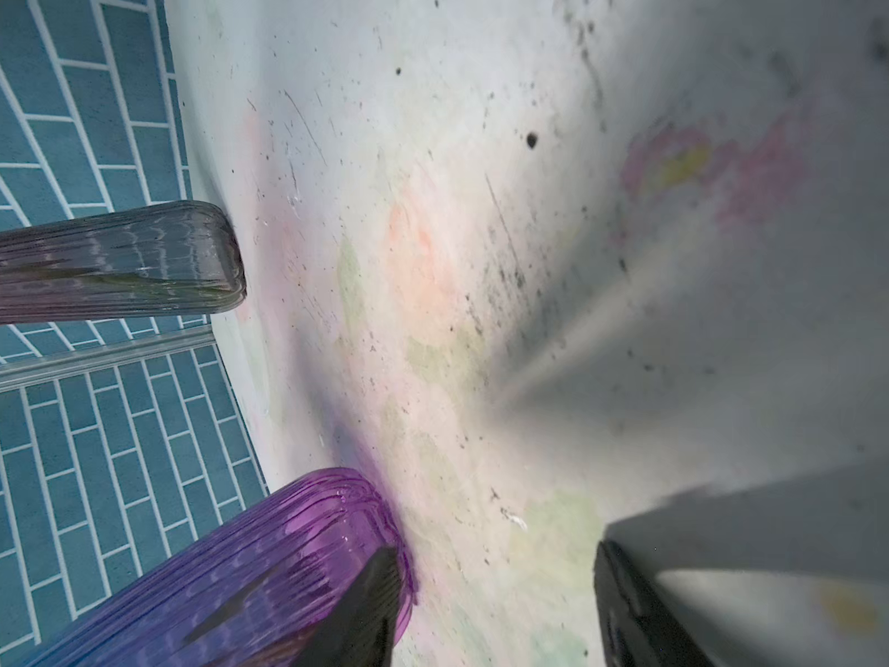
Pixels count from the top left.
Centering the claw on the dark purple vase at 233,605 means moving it twelve centimetres to the left and ten centimetres down.
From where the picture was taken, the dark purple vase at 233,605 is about eighteen centimetres away.
